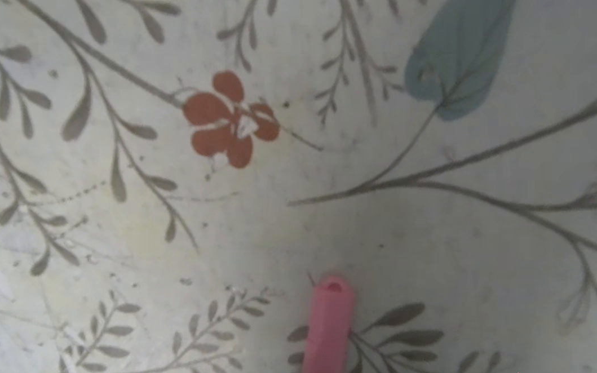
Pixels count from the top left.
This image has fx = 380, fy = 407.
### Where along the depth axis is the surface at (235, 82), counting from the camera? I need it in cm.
The depth is 8.1 centimetres.

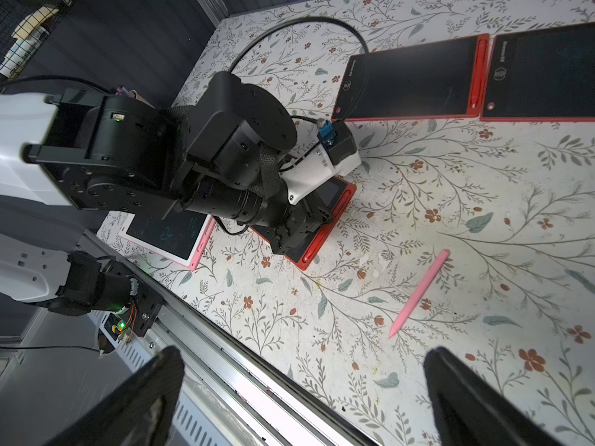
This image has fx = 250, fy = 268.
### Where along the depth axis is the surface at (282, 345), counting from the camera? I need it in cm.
The depth is 34.5 centimetres.

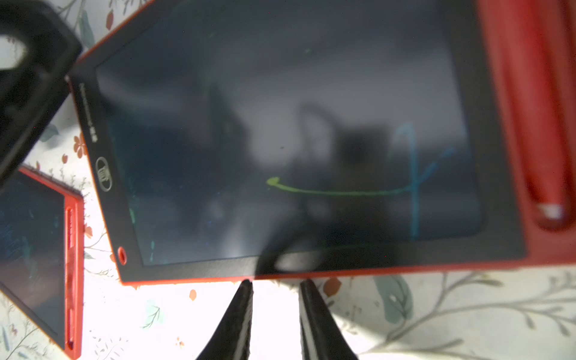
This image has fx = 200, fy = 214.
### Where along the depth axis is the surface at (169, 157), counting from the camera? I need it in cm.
The depth is 11.0 centimetres.

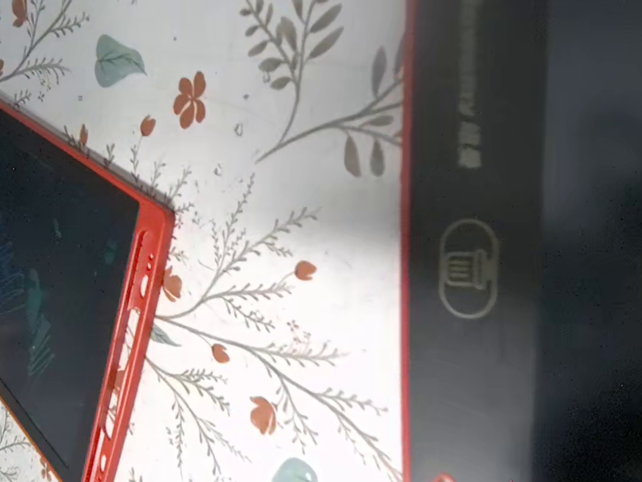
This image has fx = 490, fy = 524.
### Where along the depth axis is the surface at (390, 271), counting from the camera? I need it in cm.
The depth is 12.8 centimetres.

